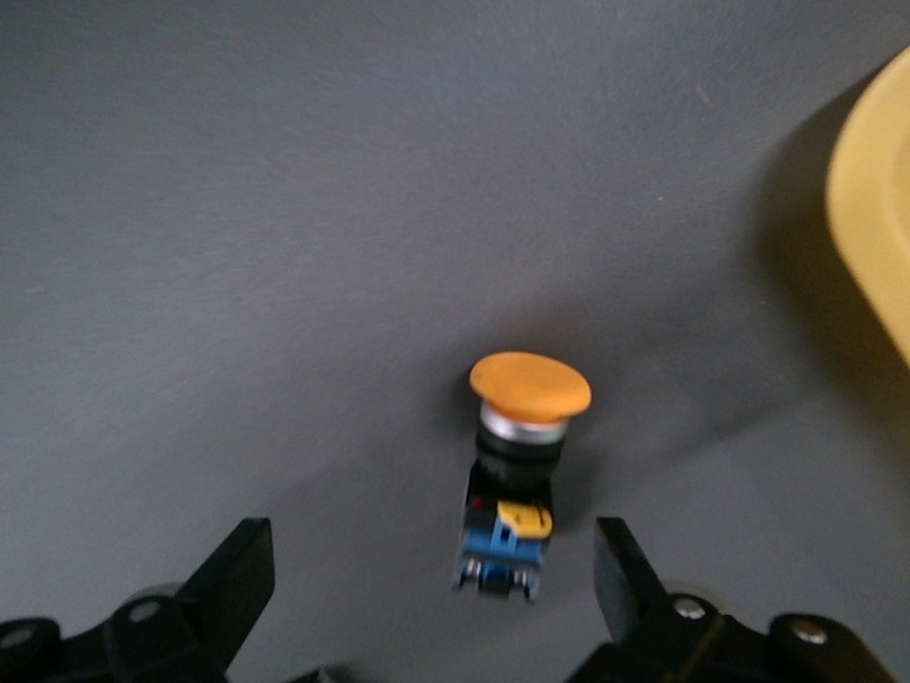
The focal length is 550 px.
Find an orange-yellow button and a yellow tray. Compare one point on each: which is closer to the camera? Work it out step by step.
Orange-yellow button: pixel (529, 387), depth ≈ 16.9 cm
Yellow tray: pixel (870, 164), depth ≈ 13.5 cm
Depths: 13.5 < 16.9
Answer: yellow tray
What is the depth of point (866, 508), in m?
0.202
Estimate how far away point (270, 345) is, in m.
0.199
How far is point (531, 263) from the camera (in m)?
0.184
